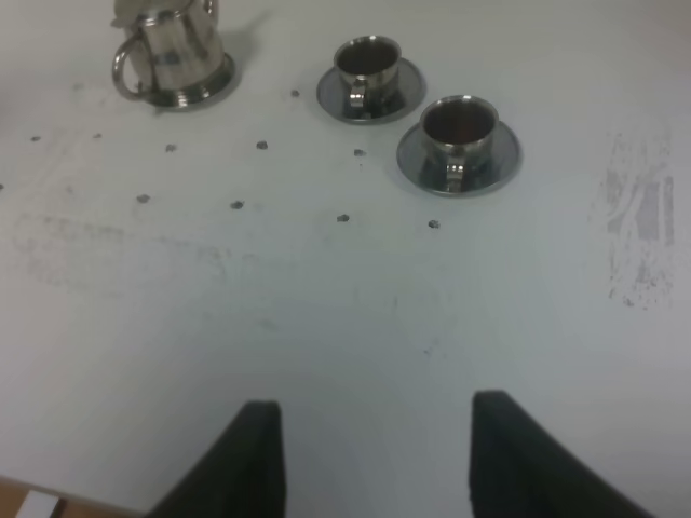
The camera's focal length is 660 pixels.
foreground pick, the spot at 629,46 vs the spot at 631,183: spot at 631,183
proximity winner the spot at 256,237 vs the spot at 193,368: spot at 193,368
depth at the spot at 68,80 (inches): 26
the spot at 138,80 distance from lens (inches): 24
